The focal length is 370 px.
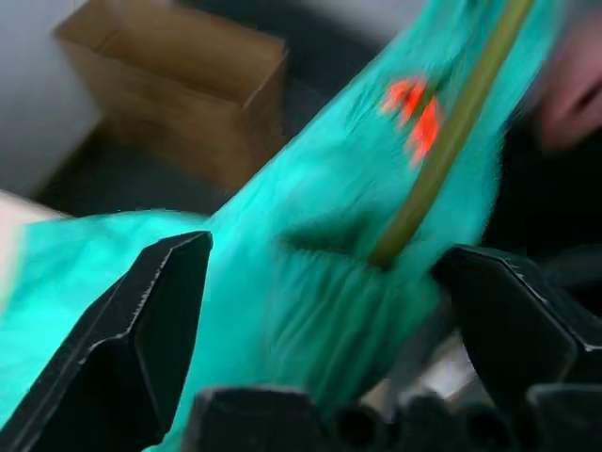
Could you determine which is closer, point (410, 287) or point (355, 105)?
point (410, 287)

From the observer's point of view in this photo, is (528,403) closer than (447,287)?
Yes

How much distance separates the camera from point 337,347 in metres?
0.082

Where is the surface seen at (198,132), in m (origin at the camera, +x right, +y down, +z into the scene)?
(-0.233, -0.217, 0.874)

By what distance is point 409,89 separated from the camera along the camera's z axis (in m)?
0.119

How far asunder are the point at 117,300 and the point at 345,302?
0.048 meters

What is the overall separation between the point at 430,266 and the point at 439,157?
0.027 m

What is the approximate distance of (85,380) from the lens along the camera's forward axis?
0.054 metres

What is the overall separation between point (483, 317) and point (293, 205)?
0.196ft

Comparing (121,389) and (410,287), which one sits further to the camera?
(410,287)

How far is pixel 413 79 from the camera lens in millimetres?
121

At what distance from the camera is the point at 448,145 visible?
92 mm

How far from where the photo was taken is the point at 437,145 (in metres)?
0.095

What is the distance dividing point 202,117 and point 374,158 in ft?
2.608

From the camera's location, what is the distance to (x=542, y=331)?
0.066 metres

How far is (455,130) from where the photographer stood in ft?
0.305

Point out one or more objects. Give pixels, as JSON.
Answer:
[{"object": "thin olive-gold wire hanger", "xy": [451, 131]}]

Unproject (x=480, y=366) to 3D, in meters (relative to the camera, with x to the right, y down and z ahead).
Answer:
(0.040, 0.032, 0.081)
